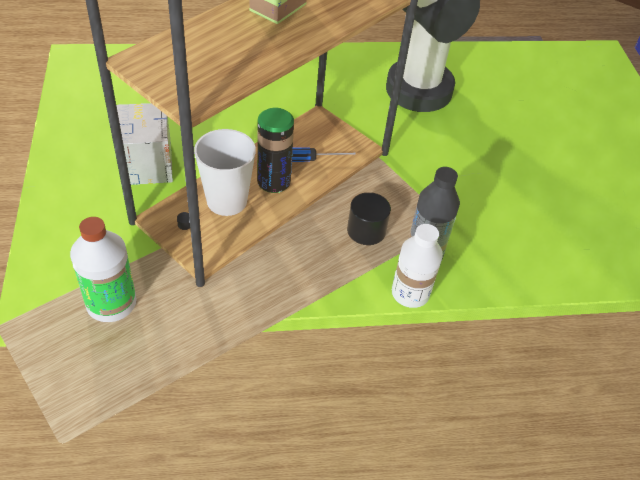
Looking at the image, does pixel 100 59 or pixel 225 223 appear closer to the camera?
pixel 100 59

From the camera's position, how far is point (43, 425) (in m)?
1.880

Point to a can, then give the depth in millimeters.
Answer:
(274, 149), 1077 millimeters

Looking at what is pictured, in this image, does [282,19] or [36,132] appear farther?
[36,132]

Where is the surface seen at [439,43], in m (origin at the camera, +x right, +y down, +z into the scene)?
(0.200, -0.329, 1.234)

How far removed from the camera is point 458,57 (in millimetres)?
1432

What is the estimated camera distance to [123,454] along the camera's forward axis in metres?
1.846

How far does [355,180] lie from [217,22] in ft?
1.189

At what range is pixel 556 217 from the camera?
1174 mm

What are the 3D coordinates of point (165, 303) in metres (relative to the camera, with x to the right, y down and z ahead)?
(-0.213, 0.088, 1.016)

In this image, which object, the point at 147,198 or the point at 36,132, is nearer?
the point at 147,198

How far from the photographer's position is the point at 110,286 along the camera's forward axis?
0.935 metres

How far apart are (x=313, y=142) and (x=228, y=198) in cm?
22.3

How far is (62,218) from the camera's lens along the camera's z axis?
1.101 m

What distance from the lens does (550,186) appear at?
1219mm

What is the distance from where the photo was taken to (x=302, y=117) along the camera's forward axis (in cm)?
127.2

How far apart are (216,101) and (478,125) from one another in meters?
0.610

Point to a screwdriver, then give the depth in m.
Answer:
(310, 154), 1.188 m

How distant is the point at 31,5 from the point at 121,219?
2.331 metres
